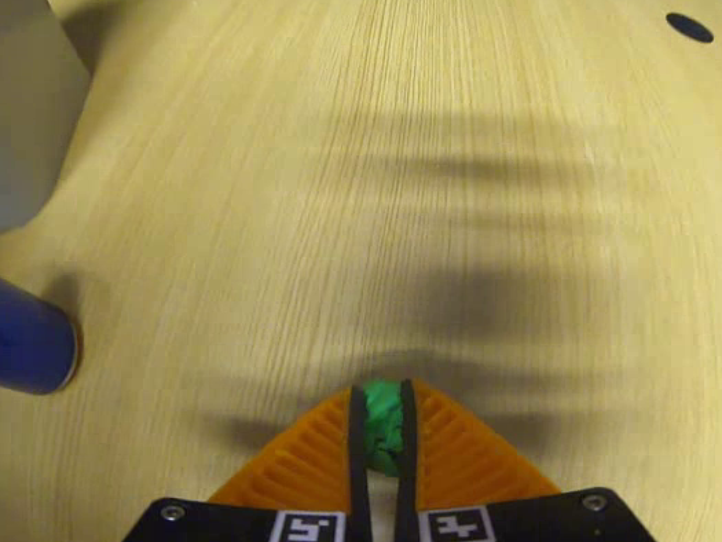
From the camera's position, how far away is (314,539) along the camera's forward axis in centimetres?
5.8

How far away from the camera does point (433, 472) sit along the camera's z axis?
0.083m

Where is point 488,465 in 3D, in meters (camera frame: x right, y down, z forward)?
(0.026, 0.047, 0.084)

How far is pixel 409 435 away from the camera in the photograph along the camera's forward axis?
99mm

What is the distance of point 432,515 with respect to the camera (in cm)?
6.5

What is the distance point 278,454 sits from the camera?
0.090 meters

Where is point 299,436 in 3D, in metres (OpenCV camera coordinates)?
(-0.014, 0.045, 0.098)

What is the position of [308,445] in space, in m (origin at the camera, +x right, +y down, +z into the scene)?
(-0.012, 0.045, 0.095)

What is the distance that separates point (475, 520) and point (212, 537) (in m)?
0.042

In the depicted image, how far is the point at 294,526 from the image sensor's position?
2.43 inches

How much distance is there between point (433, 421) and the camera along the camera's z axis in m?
0.104

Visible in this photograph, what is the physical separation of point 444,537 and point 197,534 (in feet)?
0.129

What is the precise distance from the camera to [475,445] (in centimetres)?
9.2

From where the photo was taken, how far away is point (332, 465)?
0.086 meters
